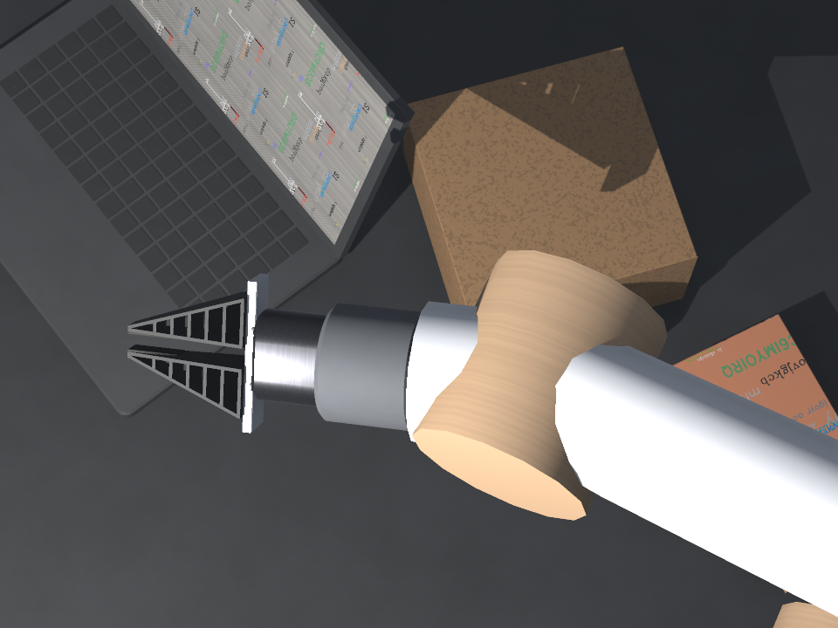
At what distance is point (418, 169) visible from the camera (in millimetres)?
1630

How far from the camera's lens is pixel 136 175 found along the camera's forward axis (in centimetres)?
168.6

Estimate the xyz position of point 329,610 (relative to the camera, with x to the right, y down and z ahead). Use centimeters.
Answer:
(-6.7, 22.1, 159.0)

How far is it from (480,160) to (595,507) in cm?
27.7

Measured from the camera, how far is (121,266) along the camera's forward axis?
1.663 metres

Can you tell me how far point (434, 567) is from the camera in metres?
1.600

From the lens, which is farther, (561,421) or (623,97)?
(623,97)

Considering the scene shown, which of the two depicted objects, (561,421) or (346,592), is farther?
(346,592)

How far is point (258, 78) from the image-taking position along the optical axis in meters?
1.632

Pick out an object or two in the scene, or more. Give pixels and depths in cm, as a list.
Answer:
- box (549, 179): 159.5 cm

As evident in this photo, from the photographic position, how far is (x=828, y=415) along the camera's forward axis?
62.85 inches

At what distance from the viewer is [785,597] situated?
1593 mm

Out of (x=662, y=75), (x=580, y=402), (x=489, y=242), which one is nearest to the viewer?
(x=580, y=402)

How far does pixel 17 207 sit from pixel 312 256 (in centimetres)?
23.7

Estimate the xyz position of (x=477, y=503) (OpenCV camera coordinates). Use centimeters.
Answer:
(4.5, 14.4, 161.6)

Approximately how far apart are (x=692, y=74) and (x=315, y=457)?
440mm

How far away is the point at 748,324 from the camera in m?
1.661

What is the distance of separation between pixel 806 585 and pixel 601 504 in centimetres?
53.7
